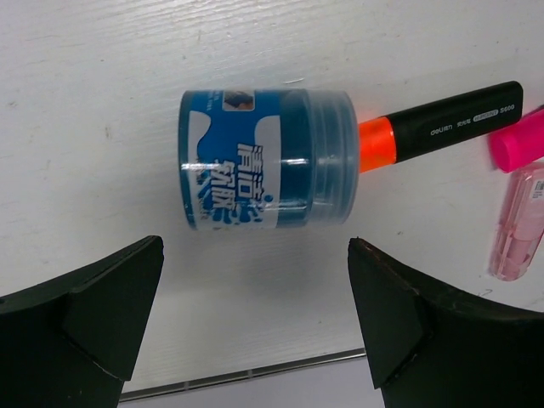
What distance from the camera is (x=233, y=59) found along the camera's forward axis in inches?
6.67

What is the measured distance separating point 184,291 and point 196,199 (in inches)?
4.60

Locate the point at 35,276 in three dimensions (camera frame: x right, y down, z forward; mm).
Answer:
(-151, 46, 216)

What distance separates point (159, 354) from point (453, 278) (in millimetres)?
226

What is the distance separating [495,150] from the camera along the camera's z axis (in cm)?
19.4

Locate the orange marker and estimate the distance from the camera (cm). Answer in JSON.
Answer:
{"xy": [450, 115], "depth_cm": 17.5}

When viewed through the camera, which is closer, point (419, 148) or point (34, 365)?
point (34, 365)

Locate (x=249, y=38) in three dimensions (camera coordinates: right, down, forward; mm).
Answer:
(-8, -84, 166)

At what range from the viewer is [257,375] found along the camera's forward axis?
27.1cm

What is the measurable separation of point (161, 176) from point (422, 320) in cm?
15.7

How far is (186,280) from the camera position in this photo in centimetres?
22.5

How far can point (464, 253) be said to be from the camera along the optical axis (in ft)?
0.76

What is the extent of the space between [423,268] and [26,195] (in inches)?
10.22

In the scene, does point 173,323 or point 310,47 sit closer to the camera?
point 310,47

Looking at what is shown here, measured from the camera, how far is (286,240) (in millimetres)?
217

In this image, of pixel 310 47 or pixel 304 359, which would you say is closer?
pixel 310 47

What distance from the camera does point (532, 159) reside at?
188mm

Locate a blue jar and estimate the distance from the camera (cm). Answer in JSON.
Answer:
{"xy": [267, 159], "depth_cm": 13.1}

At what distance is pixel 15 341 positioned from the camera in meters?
0.07
